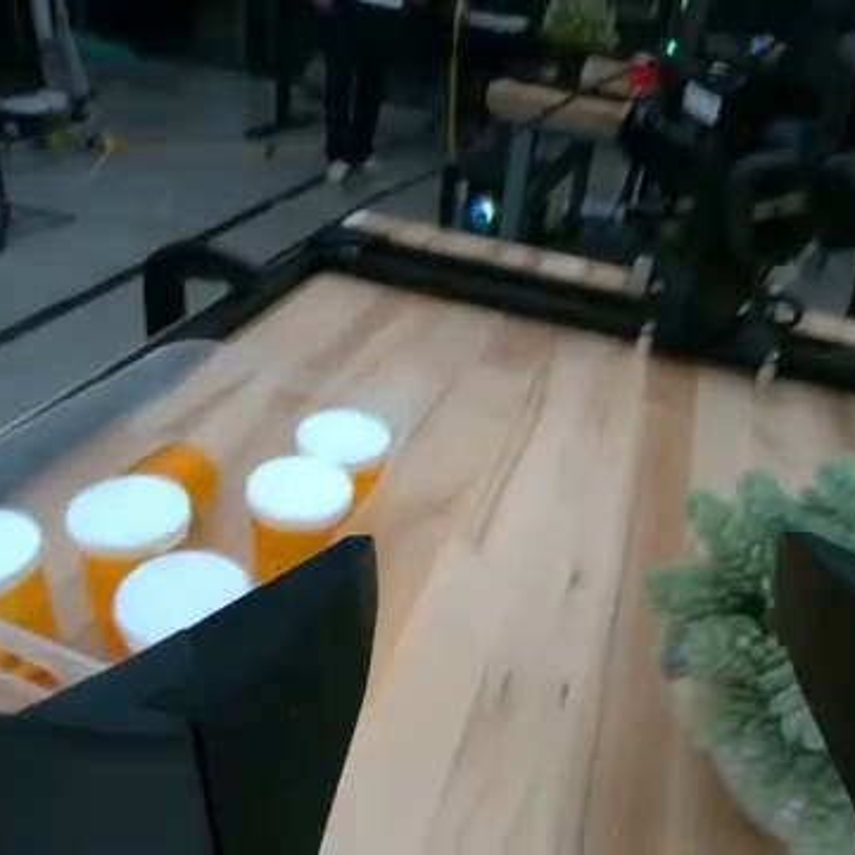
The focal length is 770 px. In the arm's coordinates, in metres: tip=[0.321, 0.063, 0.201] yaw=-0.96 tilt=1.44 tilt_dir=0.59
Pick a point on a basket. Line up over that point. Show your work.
Basket: at (29, 459)
Where the gripper would land: below the picture
Error right in the picture: about -0.251 m
Error up in the picture: about 0.275 m
Picture right, in the arm's axes = (cos(yaw), sin(yaw)) = (cos(-0.96), sin(-0.96)) = (0.574, -0.819)
Picture up, in the arm's axes = (-sin(yaw), cos(yaw)) = (0.819, 0.574)
Move = error right * picture right + error up * picture up = -0.251 * (0.574, -0.819) + 0.275 * (0.819, 0.574) = (0.081, 0.363) m
Target = tip + move = (0.321, 0.063) + (0.081, 0.363) = (0.402, 0.426) m
Distance to move = sqrt(0.081^2 + 0.363^2) = 0.372 m
Lined up already (within 0.02 m)? 0.372 >= 0.02, so no
